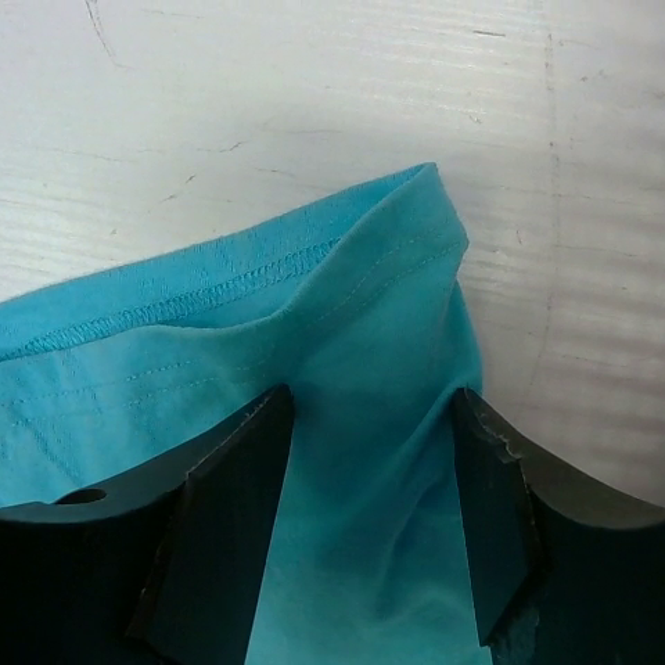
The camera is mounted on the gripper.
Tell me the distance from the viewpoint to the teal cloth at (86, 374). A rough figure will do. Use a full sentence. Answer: From the lens, the teal cloth at (86, 374) is about 15 cm away.
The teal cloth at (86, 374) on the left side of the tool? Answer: yes
